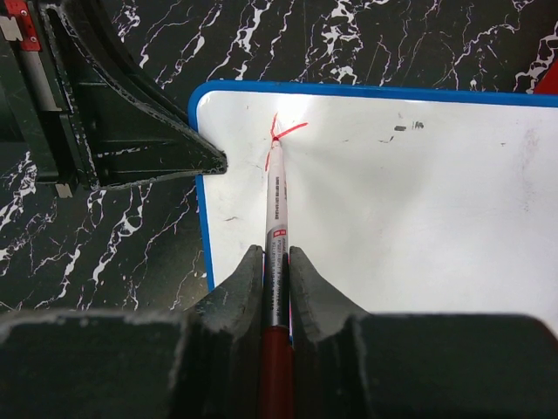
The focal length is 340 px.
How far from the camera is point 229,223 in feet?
0.852

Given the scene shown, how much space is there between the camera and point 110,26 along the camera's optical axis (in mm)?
195

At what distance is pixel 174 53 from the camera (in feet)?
1.369

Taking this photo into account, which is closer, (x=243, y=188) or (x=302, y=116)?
(x=302, y=116)

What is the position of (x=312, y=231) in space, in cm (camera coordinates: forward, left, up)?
(25.2, -2.2, -1.4)

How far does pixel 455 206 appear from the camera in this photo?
0.217 m

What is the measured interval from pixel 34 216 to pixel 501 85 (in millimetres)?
531

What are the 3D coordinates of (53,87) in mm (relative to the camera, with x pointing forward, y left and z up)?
(163, 110, 60)

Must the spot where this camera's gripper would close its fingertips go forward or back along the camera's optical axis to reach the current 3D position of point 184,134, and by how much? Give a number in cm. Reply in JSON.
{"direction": "forward", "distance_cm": 5.9}

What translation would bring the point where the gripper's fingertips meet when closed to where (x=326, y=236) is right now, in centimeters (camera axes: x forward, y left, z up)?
(10.2, -3.4, 0.2)

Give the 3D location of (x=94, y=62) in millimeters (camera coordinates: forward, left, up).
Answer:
(165, 92, 74)

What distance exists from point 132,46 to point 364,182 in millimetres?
369

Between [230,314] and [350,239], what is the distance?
179 mm

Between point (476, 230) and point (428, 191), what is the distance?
0.133 ft

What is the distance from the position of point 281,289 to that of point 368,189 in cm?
12.9

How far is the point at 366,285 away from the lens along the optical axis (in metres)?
0.257

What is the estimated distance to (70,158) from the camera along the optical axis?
7.50 inches

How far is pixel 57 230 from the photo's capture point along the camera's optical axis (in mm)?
376

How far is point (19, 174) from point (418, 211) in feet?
1.445

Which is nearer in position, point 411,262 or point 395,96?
point 395,96

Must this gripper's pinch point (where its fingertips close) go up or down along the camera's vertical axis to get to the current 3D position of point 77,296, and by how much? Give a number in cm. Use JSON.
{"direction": "down", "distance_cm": 6.7}

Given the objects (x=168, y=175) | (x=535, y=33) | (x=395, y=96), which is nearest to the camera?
(x=395, y=96)

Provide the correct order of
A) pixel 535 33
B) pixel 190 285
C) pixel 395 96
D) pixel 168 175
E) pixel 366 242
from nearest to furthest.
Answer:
pixel 395 96, pixel 168 175, pixel 366 242, pixel 190 285, pixel 535 33

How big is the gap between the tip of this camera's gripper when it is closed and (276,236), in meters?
0.009

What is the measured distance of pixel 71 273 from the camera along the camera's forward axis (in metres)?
0.361

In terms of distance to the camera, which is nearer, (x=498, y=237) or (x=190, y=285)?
(x=498, y=237)

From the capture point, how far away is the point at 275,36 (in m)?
0.406
